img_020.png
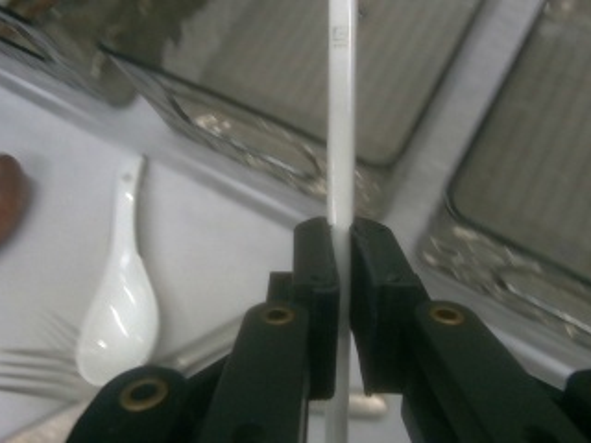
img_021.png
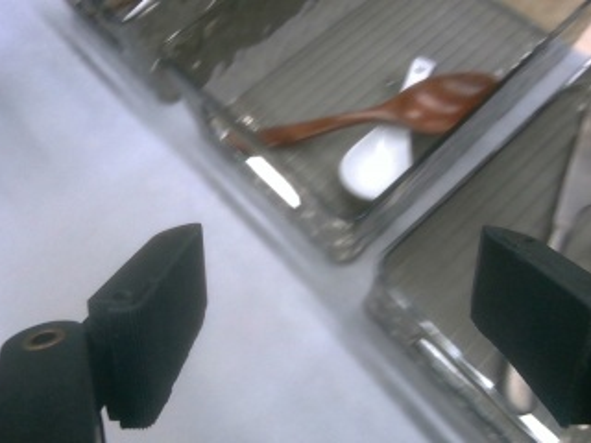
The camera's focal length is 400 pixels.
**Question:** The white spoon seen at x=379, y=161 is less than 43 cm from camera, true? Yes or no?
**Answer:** yes

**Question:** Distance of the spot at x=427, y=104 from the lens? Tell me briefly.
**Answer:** 25.0 cm, roughly.

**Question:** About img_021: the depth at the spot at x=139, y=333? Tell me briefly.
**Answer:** Around 6.6 cm.

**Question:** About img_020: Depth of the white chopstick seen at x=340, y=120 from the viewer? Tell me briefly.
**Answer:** 10.0 cm, roughly.

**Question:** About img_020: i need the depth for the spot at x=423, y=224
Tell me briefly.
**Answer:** Maybe 21.8 cm.

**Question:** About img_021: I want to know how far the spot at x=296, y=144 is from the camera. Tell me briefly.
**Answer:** It's 28.3 cm away.

